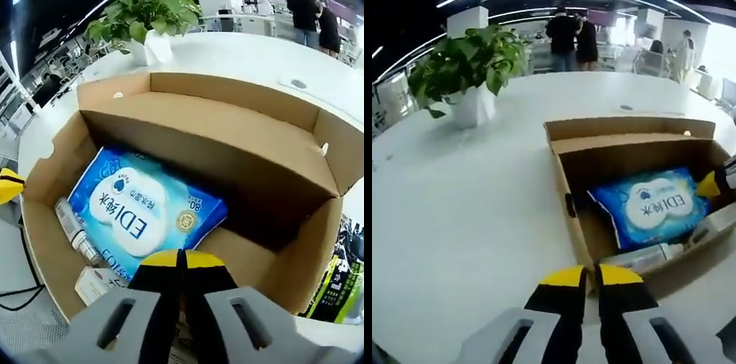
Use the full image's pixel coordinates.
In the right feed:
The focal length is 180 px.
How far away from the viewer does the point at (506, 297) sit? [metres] That's 0.180 m.
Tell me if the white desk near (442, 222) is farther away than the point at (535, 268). yep
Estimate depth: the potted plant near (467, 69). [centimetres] Approximately 32.9 cm.
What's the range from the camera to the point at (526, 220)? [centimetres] I'd say 25.5 cm.
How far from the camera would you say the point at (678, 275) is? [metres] 0.164 m from the camera.
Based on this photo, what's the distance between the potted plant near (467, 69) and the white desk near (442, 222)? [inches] Around 13.5 in, point to point.
